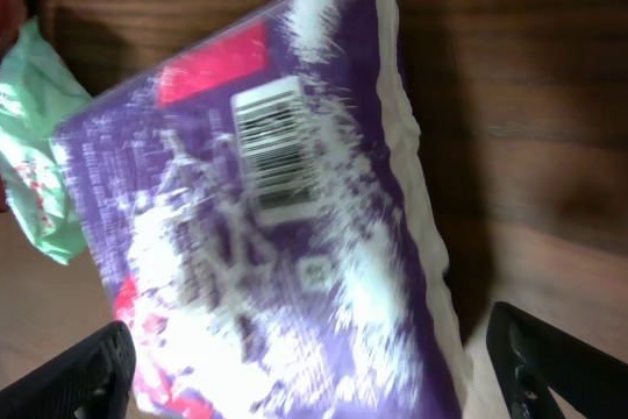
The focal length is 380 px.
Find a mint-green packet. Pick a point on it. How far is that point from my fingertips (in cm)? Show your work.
Where the fingertips would meet: pixel (298, 346), depth ≈ 9.5 cm
Mint-green packet: pixel (35, 93), depth ≈ 16.5 cm
Ahead = object depth − fingertip depth = 16.5 − 9.5 = 7.0 cm
Right of the fingertips ≈ -11.6 cm
Down from the fingertips ≈ -8.5 cm
Total distance = √(ahead² + right² + down²) = √(7.0² + (-11.6)² + (-8.5)²) = 16.0 cm
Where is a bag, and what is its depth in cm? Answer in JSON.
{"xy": [244, 178], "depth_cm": 9.4}
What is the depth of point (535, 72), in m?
0.106
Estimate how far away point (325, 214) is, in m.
0.088
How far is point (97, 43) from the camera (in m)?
0.190
